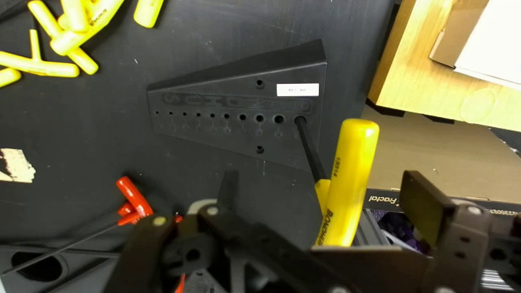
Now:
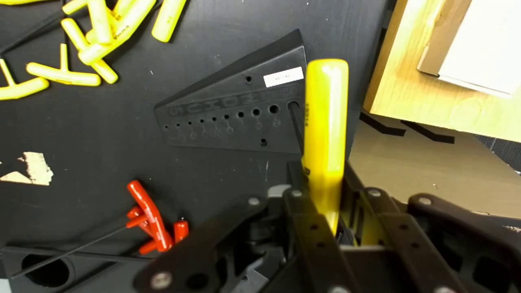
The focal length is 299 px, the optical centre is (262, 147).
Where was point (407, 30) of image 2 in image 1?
[421, 14]
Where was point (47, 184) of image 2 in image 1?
[30, 181]
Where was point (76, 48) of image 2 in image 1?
[48, 35]
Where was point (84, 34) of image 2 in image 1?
[56, 18]
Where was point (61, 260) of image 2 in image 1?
[53, 257]
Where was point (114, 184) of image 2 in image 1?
[102, 179]
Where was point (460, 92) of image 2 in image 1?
[474, 82]
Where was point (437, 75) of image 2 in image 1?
[453, 67]
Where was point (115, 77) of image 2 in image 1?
[95, 67]
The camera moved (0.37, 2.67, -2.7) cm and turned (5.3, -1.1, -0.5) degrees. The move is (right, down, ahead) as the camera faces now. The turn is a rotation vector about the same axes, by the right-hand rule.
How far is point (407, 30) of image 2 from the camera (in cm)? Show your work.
In image 1: (421, 14)
Lens distortion: small
Without the rotation = (421, 14) rotated by (-5.3, 1.1, 0.5) degrees = (424, 46)
Disparity in x = 424 − 407 = 17 px
Pixels from centre = 424 − 262 = 162 px
Depth = (focal length × move right − pixels from centre × move ahead) / disparity = (299 × 0.37 − 162 × (-2.7)) / 17 = (110.63 − (-437.4)) / 17 = 548.03 / 17 = 32.2 cm
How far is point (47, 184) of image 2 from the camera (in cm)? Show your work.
In image 1: (30, 181)
Lens distortion: small
Without the rotation = (30, 181) rotated by (-5.3, 1.1, 0.5) degrees = (35, 207)
Disparity in y = 207 − 184 = 23 px
Pixels from centre = 207 − 147 = 60 px
Depth = (focal length × move down − pixels from centre × move ahead) / disparity = (299 × 2.67 − 60 × (-2.7)) / 23 = (798.33 − (-162)) / 23 = 960.33 / 23 = 41.8 cm
